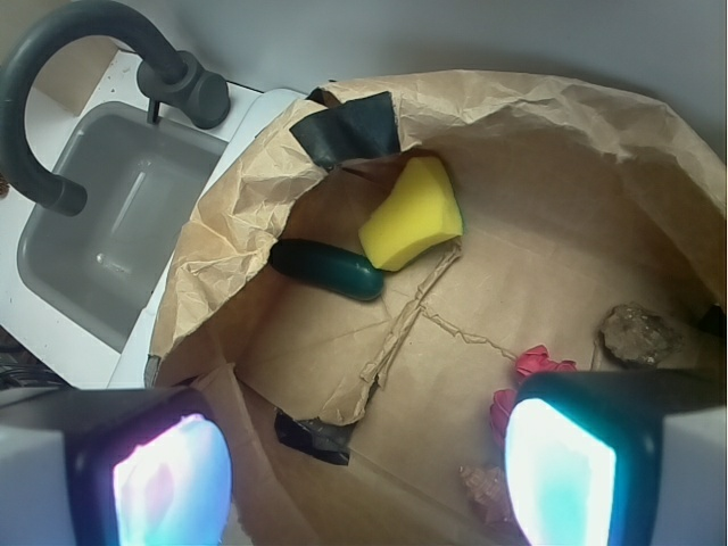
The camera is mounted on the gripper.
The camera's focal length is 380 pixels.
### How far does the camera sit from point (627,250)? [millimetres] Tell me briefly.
The depth at point (627,250) is 203 mm.

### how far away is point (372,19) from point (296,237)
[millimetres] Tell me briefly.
The estimated distance from point (372,19) to point (296,237) is 130 mm.

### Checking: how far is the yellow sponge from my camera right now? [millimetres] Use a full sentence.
In this image, the depth of the yellow sponge is roughly 194 mm.

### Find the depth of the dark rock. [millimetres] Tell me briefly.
The dark rock is at a depth of 176 mm.

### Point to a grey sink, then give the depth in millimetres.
(108,239), 337 mm

